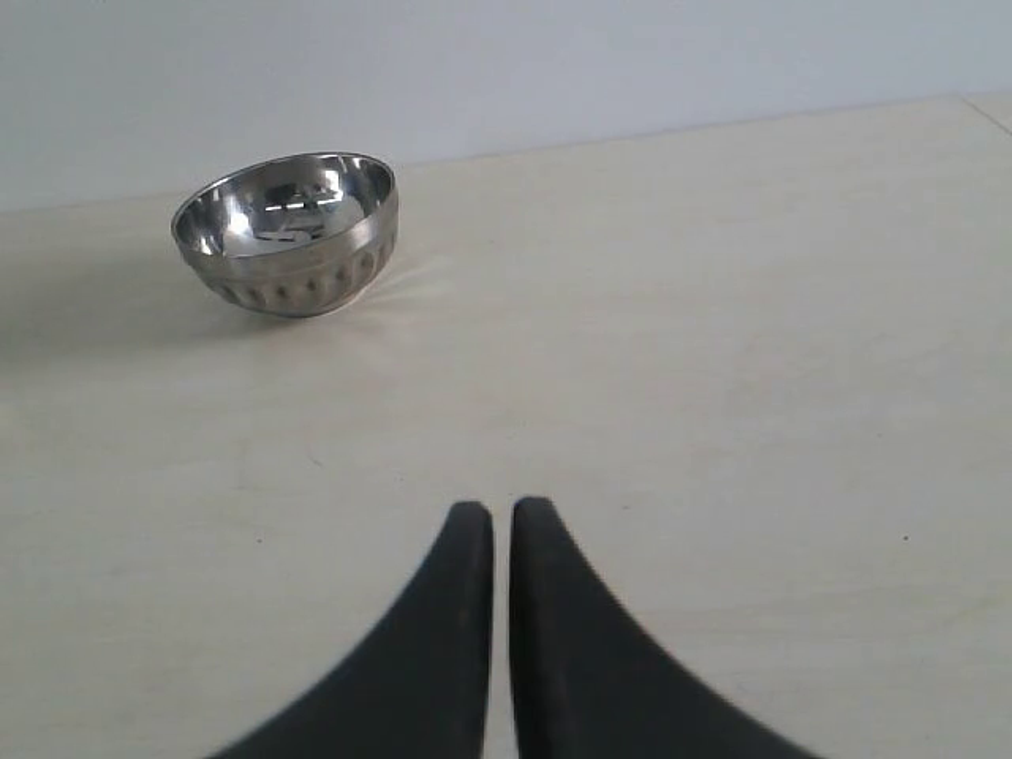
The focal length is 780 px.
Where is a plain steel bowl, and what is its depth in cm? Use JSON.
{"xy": [258, 233], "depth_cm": 50.3}
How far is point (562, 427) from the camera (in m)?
0.385
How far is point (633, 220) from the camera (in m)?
0.547
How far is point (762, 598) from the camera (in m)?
0.295
